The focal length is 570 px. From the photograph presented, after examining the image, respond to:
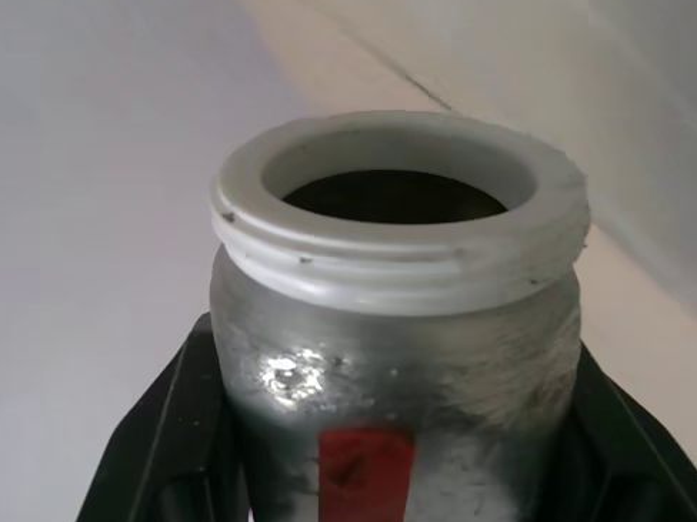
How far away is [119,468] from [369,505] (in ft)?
0.092

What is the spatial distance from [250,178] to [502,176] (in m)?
0.030

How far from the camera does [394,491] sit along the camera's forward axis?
0.201ft

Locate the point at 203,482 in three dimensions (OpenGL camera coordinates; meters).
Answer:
(-0.015, -0.024, -0.058)

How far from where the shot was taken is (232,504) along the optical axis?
0.065m

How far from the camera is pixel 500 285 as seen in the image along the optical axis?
5.5cm

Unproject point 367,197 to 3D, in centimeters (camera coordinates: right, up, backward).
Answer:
(0.2, 0.8, -7.3)

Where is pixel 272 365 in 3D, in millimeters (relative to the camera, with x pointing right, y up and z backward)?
(-8, -11, -59)

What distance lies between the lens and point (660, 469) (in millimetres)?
61

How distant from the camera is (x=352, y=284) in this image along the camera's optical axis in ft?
0.178

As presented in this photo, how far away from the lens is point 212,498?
5.9 centimetres

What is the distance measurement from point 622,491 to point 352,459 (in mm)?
30

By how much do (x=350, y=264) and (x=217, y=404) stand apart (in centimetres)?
2.6

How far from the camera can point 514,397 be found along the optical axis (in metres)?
0.059

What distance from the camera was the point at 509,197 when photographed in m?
0.067

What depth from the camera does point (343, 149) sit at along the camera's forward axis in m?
0.070

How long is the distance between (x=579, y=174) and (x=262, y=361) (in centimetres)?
4.1

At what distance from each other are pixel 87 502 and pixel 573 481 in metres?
0.054
